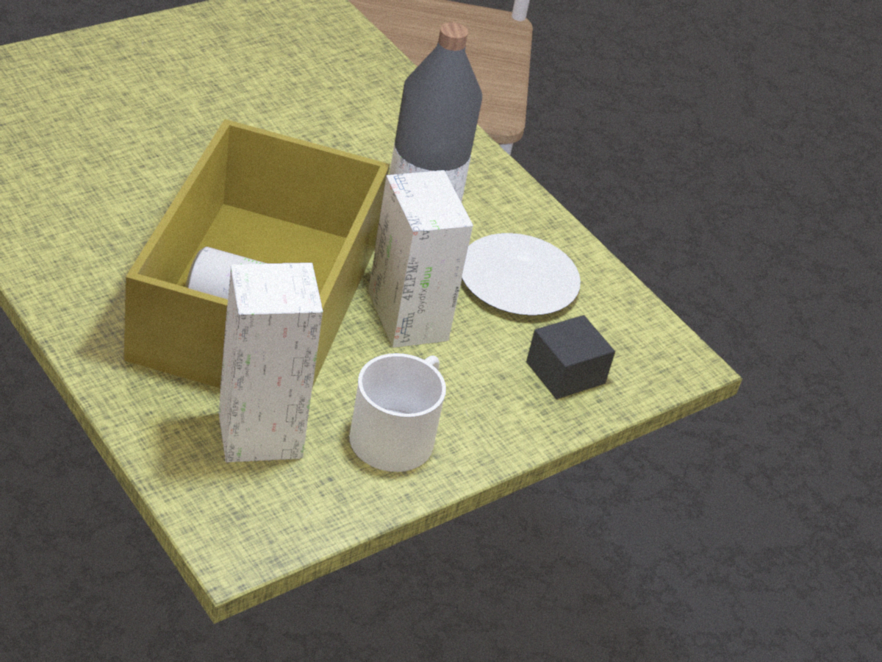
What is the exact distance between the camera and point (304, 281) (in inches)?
60.39

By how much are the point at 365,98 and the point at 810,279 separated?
1596mm

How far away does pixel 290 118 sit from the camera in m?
2.074

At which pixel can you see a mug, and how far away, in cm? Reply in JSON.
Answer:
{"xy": [398, 394], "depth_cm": 169.7}

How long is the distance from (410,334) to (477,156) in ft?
1.254

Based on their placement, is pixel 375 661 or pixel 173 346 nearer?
pixel 173 346

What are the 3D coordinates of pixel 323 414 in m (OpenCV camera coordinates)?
(-0.125, 0.089, 1.696)

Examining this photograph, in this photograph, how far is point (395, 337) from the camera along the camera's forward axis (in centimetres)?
177.5

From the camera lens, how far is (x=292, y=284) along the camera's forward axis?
152.8 cm

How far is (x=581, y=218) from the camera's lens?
3.474 metres

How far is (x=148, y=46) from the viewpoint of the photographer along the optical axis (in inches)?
84.37

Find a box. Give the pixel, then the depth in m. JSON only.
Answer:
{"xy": [569, 357], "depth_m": 1.742}

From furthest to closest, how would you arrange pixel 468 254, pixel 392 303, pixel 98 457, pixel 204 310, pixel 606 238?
pixel 606 238 > pixel 98 457 > pixel 468 254 > pixel 392 303 > pixel 204 310

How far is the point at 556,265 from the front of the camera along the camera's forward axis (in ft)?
6.294

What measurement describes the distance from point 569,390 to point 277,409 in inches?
13.95

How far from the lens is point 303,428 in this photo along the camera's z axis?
5.295ft

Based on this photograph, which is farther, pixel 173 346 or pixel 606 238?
pixel 606 238

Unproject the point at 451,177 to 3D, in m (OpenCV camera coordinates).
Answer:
(0.012, -0.172, 1.793)

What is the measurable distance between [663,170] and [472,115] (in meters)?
1.967
